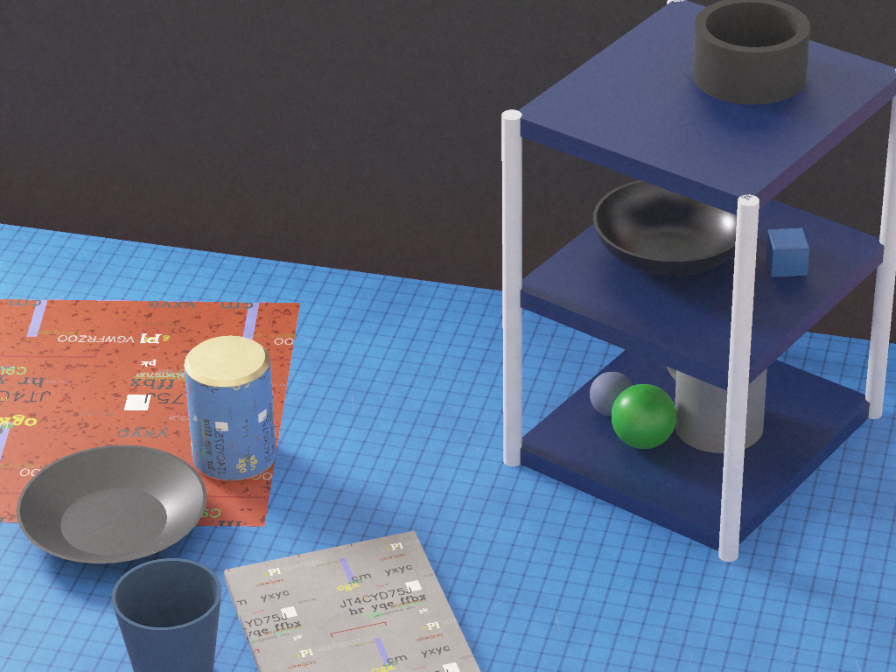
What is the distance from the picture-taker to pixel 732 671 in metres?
2.143

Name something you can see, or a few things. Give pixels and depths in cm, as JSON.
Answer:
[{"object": "ball", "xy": [643, 416], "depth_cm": 231.7}]

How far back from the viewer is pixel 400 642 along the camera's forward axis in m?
2.160

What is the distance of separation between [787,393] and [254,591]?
0.532m

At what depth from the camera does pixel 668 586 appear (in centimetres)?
222.9

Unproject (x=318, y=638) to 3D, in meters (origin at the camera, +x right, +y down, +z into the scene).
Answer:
(-0.104, 0.244, 2.166)

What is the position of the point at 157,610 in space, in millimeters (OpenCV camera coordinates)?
(-232, 219, 2146)

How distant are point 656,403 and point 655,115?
28.4 centimetres

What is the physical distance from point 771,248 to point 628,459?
0.229m

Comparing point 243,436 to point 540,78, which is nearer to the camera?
point 243,436

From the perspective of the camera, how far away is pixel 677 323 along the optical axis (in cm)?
221.8

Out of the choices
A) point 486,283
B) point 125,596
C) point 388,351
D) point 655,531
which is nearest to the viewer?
point 125,596

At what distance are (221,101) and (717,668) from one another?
850mm

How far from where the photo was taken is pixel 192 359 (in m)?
2.316

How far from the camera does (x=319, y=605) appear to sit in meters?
2.200

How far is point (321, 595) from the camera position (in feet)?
7.249

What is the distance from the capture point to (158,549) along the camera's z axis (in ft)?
7.353
